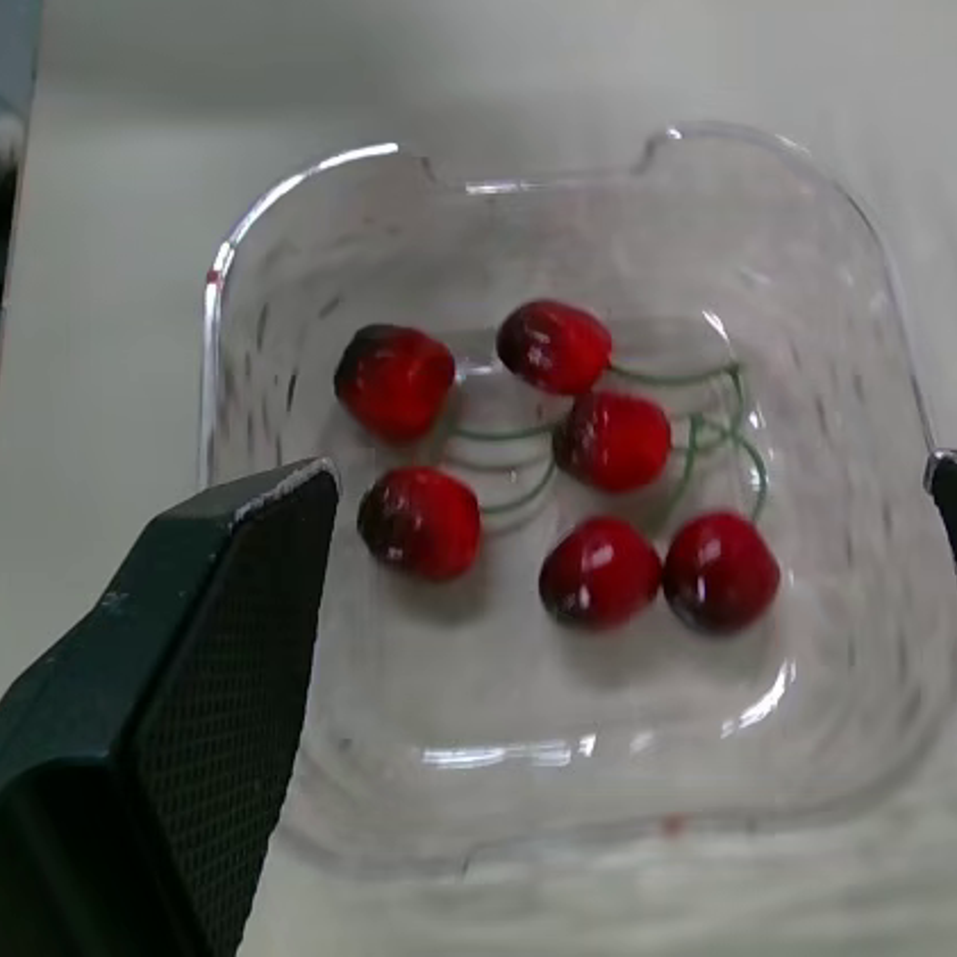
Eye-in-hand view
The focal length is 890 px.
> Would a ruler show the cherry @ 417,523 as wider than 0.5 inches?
Yes
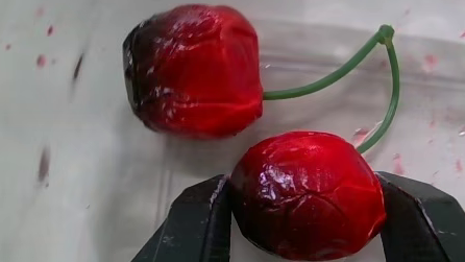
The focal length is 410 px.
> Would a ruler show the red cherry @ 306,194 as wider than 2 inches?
No
